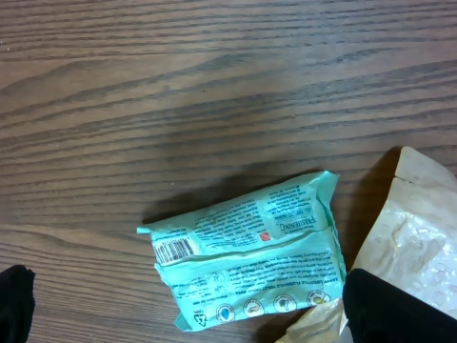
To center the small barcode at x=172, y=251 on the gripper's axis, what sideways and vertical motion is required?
left 1.5 centimeters, then down 5.7 centimeters
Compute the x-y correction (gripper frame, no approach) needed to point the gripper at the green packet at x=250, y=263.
right 3.2 centimeters, then down 5.6 centimeters
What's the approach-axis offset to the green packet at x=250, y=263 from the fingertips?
7.2 centimeters
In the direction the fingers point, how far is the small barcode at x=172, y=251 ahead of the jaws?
8.5 centimeters
